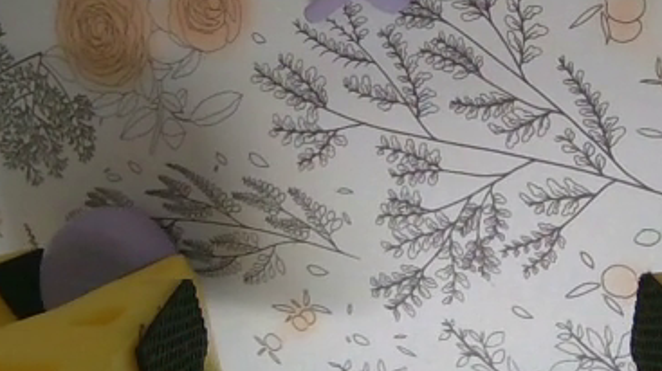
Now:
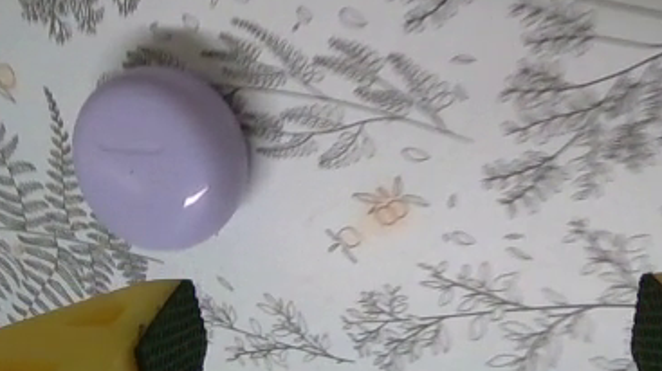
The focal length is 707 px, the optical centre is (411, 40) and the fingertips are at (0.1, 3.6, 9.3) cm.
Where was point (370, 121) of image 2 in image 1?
[279, 244]
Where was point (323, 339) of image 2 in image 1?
out of view
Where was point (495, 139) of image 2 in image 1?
[376, 256]
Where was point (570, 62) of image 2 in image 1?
[426, 190]
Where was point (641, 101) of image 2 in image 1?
[484, 221]
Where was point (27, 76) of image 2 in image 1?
[11, 215]
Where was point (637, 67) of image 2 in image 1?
[477, 193]
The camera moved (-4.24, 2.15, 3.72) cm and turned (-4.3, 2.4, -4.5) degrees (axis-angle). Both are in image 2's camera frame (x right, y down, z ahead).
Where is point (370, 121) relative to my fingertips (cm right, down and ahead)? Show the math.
Same point in image 1: (279, 244)
Lens distortion: small
Corrected for the turn = (279, 244) rotated by (4.3, -2.4, 4.5) degrees = (237, 177)
Parallax in x = 237 - 370 = -133 px
Pixels from centre = 237 - 411 = -174 px
Depth = (focal length * move right - pixels from centre * move ahead) / parallax = (707 * (-4.24) - (-174) * 3.72) / (-133) = (-2997.68 - (-647.28)) / (-133) = -2350.4 / (-133) = 17.7 cm
Right of the camera = (x - centre x) * depth / focal length = (370 - 411) * 17.7 / 707 = -1.0 cm
Down from the camera = (y - centre y) * depth / focal length = (121 - 40) * 17.7 / 707 = 2.0 cm
Offset = (right, down, depth) - fingertips = (-1.0, 2.0, 17.7) - (0.1, 3.6, 9.3) = (-1.1, -1.6, 8.4) cm
Is that point where the fingertips would close? no
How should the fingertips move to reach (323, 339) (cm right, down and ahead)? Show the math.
Same point in image 1: out of view, so can't triangulate
Estimated depth: about 19.2 cm
Right of the camera = (x - centre x) * depth / focal length = (323 - 411) * 19.2 / 707 = -2.4 cm
Down from the camera = (y - centre y) * depth / focal length = (339 - 40) * 19.2 / 707 = 8.1 cm
Offset = (right, down, depth) - fingertips = (-2.4, 8.1, 19.2) - (0.1, 3.6, 9.3) = (-2.5, 4.5, 9.9) cm
Is that point where the fingertips would close? no
